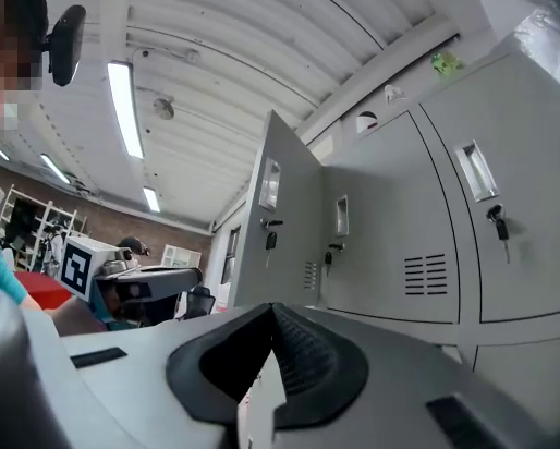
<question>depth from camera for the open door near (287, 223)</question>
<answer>I'd say 32.8 cm.</answer>
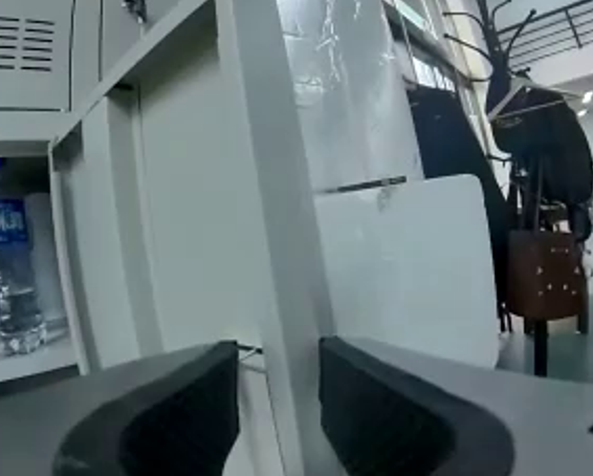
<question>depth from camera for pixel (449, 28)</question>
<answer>I'd say 413.9 cm.</answer>
